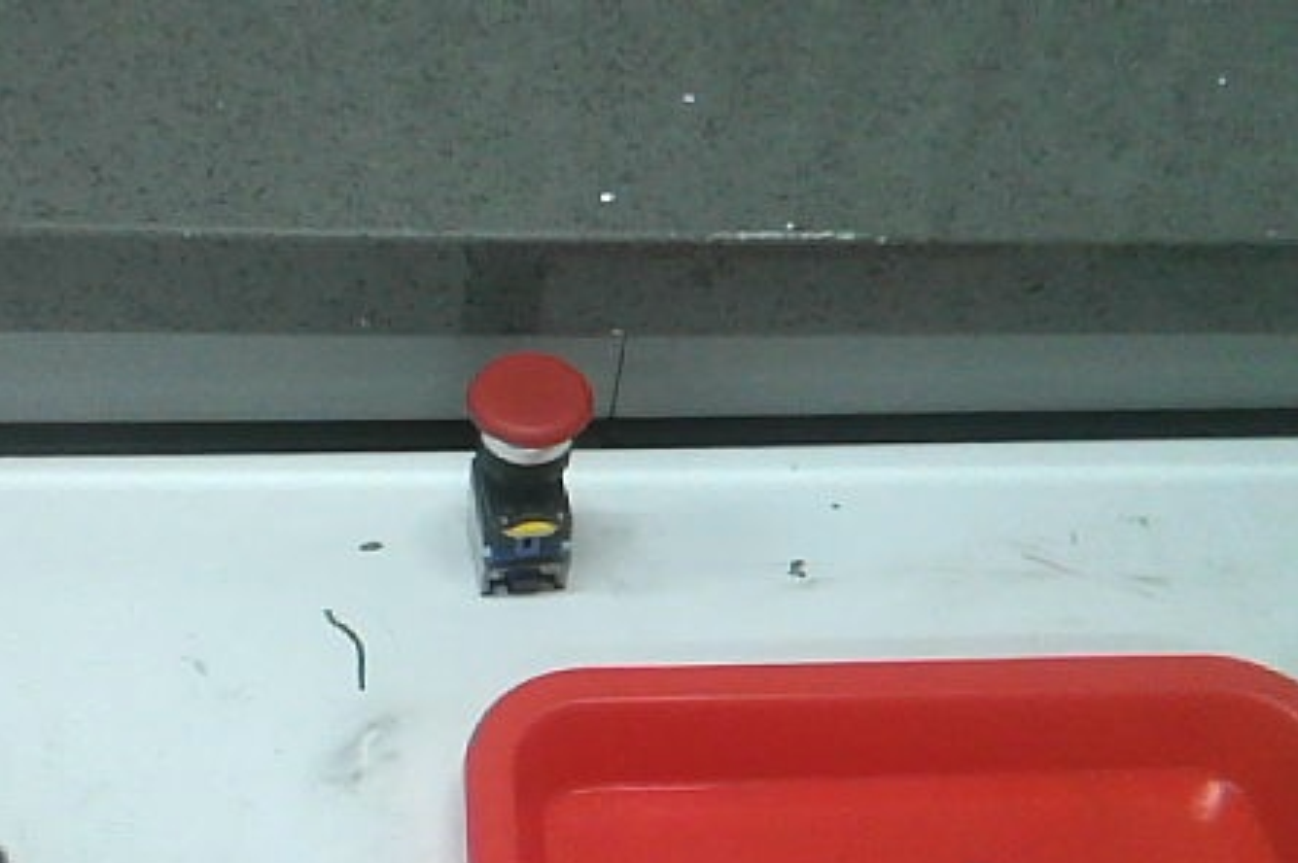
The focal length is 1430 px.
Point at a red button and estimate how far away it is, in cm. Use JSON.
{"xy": [529, 400], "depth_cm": 42.9}
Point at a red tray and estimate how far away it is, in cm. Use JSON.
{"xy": [719, 858], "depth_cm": 41.5}
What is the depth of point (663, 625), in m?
0.474
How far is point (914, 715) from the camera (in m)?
0.424
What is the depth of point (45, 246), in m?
0.441
